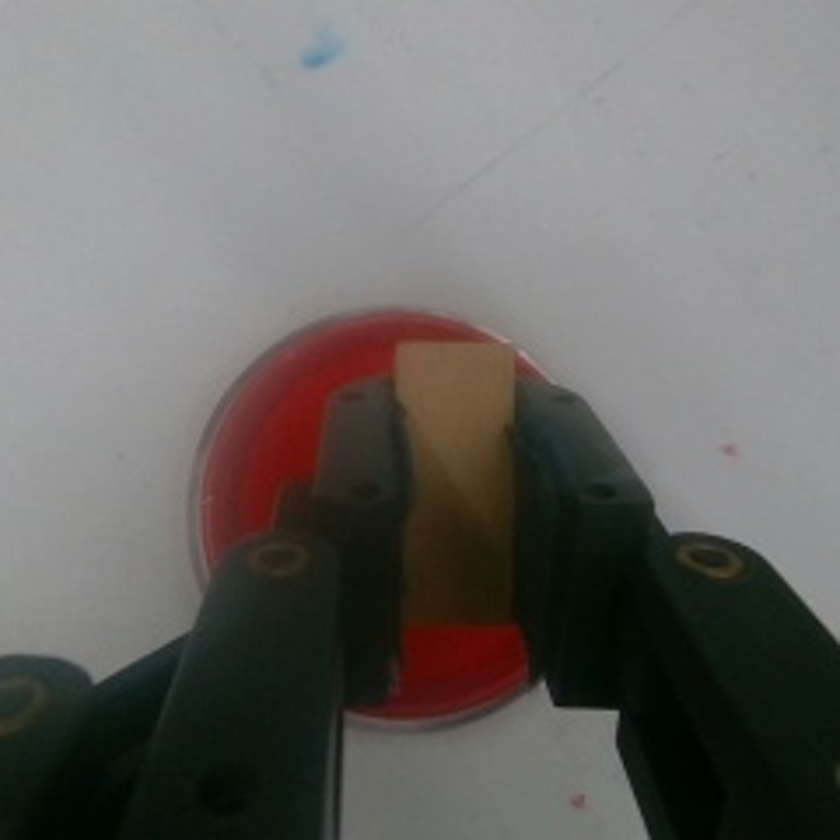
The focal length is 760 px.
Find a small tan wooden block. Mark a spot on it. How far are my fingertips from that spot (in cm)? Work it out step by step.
Where the fingertips would meet: pixel (446, 478), depth ~ 11.2 cm
Small tan wooden block: pixel (453, 376), depth ~ 10.0 cm
Forward = object depth - fingertip depth = 10.0 - 11.2 = -1.2 cm
Right of the fingertips ~ 0.0 cm
Down from the fingertips ~ -1.4 cm
Straight-line distance = sqrt(forward**2 + right**2 + down**2) = sqrt((-1.2)**2 + 0.0**2 + (-1.4)**2) = 1.8 cm
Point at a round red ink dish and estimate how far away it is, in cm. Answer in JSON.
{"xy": [463, 673], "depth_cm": 13.6}
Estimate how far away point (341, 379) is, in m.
0.15
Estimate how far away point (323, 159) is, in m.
0.17
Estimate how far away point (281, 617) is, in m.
0.07
